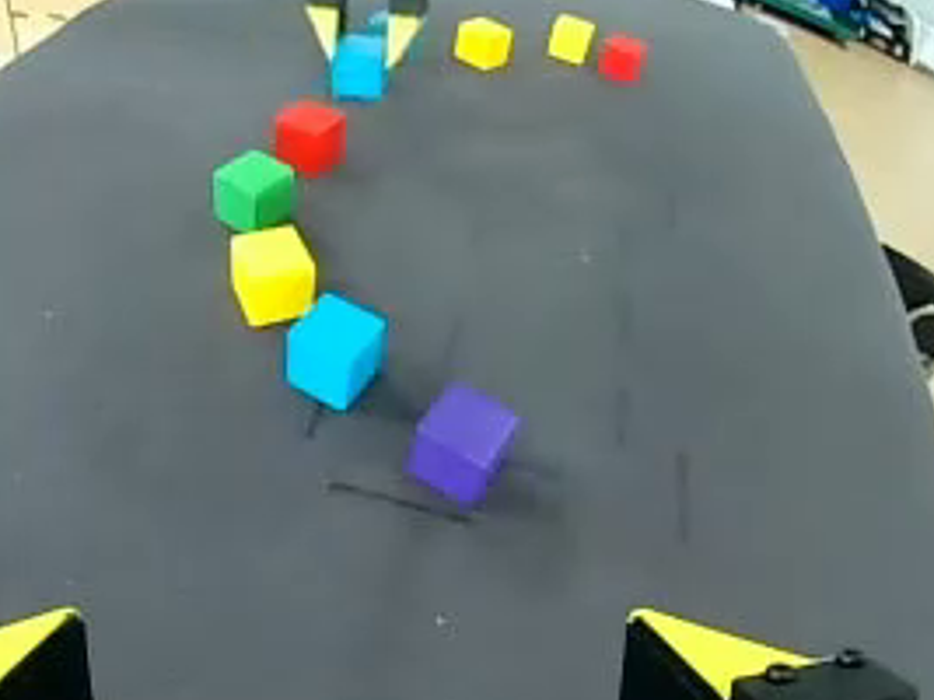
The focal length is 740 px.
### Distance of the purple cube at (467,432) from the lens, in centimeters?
27.0 cm

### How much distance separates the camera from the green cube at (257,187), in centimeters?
36.0 cm

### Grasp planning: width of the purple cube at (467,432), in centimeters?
3.3 cm

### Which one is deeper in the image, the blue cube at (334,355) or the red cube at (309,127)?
The red cube

